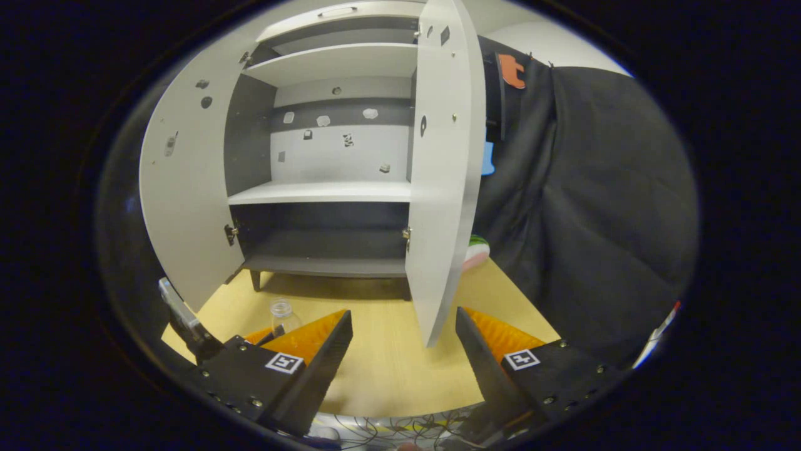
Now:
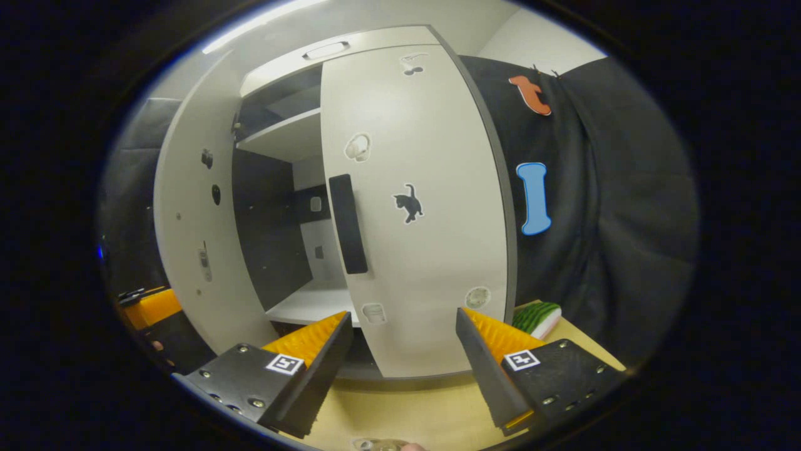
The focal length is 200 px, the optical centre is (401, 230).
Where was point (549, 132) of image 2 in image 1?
[515, 101]
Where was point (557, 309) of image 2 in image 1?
[484, 244]
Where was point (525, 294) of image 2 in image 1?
hidden
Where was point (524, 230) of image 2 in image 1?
hidden
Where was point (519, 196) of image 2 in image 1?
hidden
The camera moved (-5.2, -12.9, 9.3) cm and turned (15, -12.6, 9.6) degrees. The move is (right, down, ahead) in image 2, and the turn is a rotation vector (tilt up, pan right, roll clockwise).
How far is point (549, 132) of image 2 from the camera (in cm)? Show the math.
Same point in image 1: (515, 101)
Lens distortion: too large to triangulate
Depth ≈ 55.1 cm
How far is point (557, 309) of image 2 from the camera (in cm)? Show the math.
Same point in image 1: (484, 244)
Lens distortion: too large to triangulate
Depth ≈ 39.8 cm
